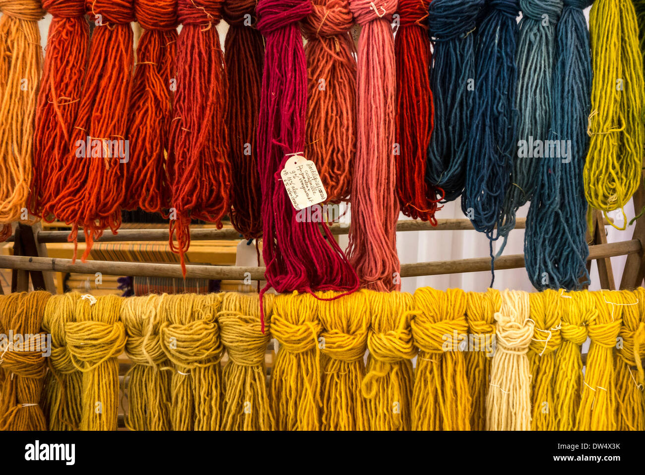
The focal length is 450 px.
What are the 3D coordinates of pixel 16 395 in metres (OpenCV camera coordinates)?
(-0.60, 0.31, 0.88)

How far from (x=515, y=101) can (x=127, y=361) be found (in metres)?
2.31

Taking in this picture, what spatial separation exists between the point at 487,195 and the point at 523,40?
314mm

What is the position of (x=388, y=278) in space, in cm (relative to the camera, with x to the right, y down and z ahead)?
(13, 8, 91)

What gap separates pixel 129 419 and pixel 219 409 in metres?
0.19

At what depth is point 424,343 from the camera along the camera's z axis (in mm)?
865

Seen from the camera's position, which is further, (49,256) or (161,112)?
(49,256)

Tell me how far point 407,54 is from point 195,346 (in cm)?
70

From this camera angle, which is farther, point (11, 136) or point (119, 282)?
point (119, 282)

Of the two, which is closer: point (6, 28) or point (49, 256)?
point (6, 28)

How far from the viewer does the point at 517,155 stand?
0.93 metres

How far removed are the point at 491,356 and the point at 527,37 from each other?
25.2 inches

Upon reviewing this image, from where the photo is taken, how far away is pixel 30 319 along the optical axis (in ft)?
2.88

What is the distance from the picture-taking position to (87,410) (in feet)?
2.86

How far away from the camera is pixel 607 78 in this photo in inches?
34.2

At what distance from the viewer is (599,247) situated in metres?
1.27

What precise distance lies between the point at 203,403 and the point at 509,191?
2.49 feet

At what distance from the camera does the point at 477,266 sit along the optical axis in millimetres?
1293

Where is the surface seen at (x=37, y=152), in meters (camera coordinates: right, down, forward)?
(-0.55, -0.16, 0.88)

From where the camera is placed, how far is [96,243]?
1879mm

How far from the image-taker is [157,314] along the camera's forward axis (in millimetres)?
887
